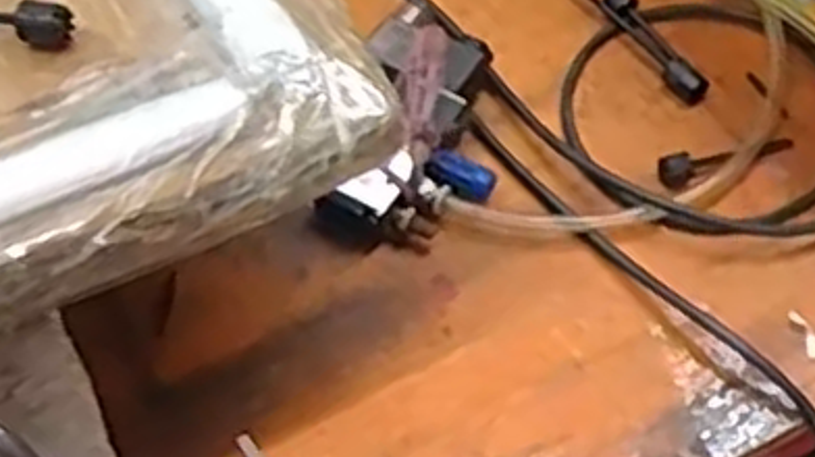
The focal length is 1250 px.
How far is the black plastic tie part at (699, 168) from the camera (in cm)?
60.2
